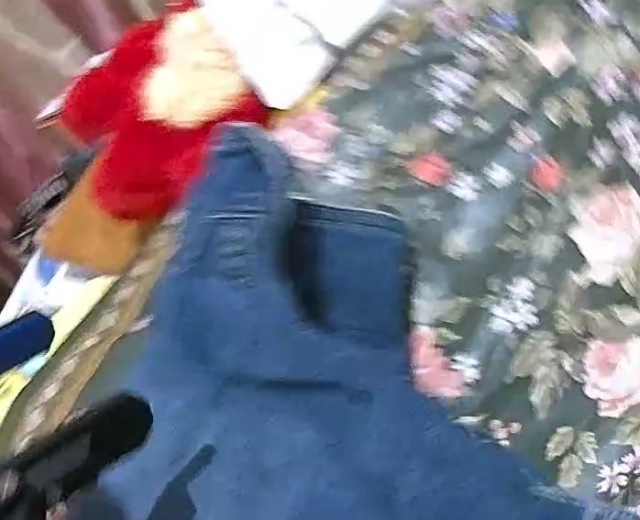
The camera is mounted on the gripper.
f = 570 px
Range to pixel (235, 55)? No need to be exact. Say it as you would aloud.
four hundred eighty-nine millimetres

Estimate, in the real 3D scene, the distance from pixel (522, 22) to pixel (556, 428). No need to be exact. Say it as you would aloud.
two hundred eighty-nine millimetres

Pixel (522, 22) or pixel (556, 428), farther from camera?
pixel (522, 22)

